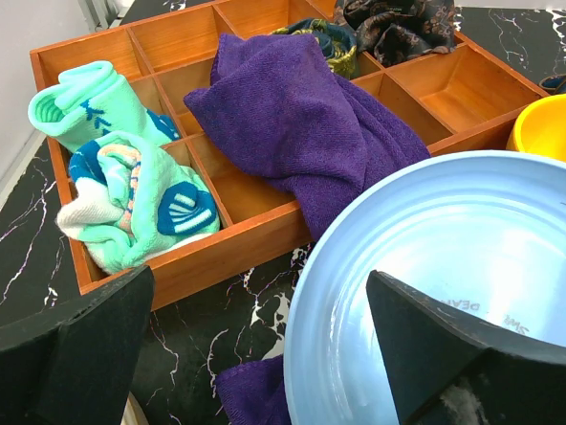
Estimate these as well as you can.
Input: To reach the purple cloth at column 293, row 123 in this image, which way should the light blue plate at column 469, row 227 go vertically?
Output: Up
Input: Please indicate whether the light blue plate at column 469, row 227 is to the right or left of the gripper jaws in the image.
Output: Right
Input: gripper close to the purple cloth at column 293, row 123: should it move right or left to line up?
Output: Right
